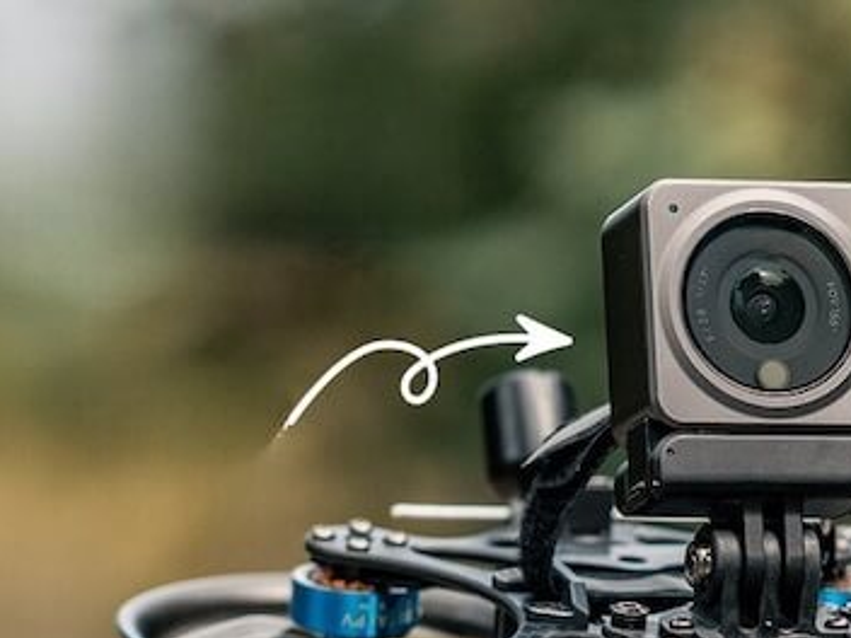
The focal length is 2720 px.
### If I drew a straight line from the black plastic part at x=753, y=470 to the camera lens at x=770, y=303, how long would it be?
2.8 cm

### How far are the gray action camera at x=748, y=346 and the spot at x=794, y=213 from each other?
2.2 cm

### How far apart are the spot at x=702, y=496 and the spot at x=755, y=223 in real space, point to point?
4.5 cm

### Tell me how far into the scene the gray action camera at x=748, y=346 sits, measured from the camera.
43.0 cm

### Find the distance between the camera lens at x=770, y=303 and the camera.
43.3 cm

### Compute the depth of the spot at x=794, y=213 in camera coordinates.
43.1 cm

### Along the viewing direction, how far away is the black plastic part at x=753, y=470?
42.4 cm

